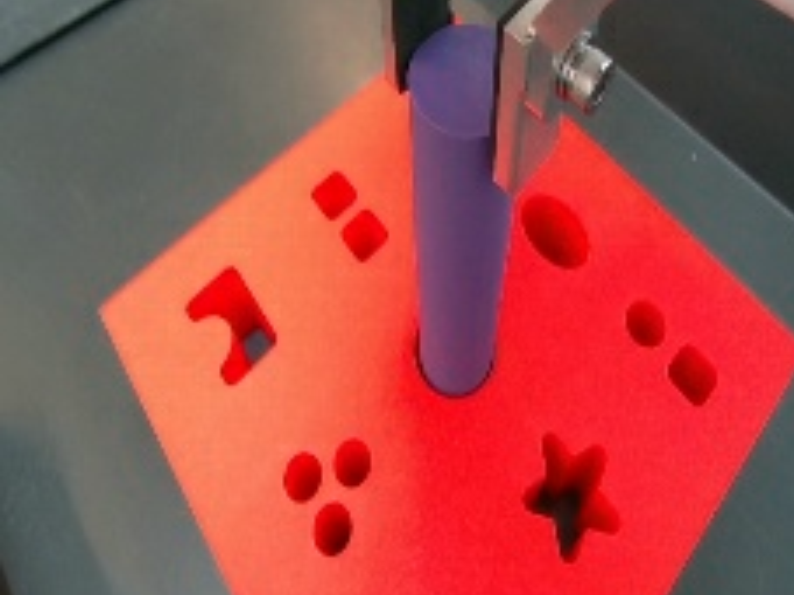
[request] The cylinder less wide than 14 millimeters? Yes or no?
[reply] No.
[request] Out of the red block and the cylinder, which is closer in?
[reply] The cylinder.
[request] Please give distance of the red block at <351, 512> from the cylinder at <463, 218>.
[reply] Approximately 106 millimeters.
